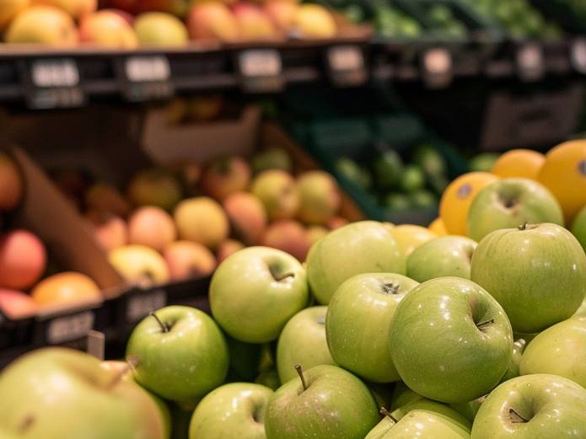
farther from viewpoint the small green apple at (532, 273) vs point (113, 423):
The small green apple at (532, 273)
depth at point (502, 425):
86.0 centimeters
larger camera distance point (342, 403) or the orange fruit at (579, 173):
The orange fruit at (579, 173)
